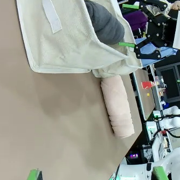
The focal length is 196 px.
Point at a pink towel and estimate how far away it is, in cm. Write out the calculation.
Pixel: (117, 108)
Edge pixels: (110, 76), (125, 137)
Span in the image = √((125 - 110)² + (137 - 76)²) = 63 px
Real span ≈ 20.9 cm
Distance from the camera = focal length · real span / span in the image = 196 · 20.9 / 63 = 65.0 cm
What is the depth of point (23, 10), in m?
0.33
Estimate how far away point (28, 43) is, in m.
0.34
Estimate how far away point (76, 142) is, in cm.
44.6
